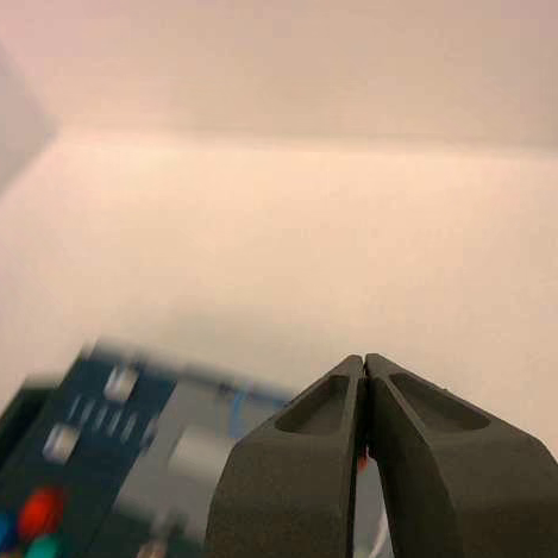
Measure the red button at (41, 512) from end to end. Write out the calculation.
Physical size ≈ 3.2 cm
Edges: (41, 488), (41, 534)
Size in pixels = 534 − 488 = 46 px
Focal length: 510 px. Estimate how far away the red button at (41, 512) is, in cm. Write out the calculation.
Depth = focal length × physical size / size in pixels = 510 × 3.2 / 46 = 35.5 cm
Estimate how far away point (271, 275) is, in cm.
55.7
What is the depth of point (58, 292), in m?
0.618
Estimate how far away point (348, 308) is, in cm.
50.9
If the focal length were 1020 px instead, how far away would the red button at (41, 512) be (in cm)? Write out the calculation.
Depth = focal length × physical size / size in pixels = 1020 × 3.2 / 46 = 71.0 cm
